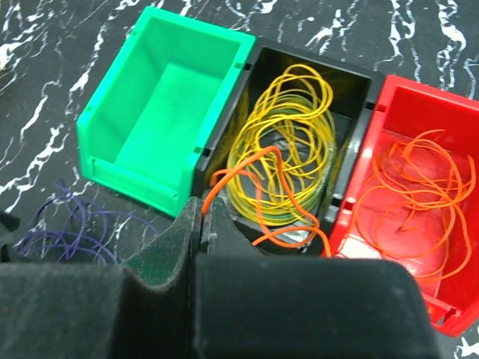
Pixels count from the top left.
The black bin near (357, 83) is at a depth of 322 mm.
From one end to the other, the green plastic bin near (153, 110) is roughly 183 mm.
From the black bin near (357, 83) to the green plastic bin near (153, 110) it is 219 mm.
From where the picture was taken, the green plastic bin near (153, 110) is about 413 mm away.
